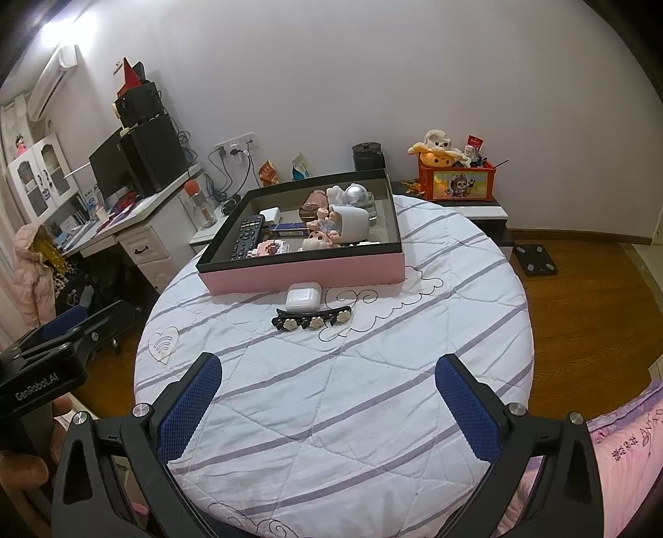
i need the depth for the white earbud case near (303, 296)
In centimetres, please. Around 30 centimetres.
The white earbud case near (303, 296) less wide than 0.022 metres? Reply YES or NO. NO.
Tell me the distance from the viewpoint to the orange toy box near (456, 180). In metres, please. Somewhere near 0.90 metres.
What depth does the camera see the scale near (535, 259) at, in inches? The camera is 44 inches from the scale near (535, 259).
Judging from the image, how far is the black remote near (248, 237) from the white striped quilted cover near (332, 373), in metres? Roughly 0.26 metres in a straight line.
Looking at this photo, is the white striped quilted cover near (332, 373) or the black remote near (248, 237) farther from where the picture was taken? Looks like the black remote.
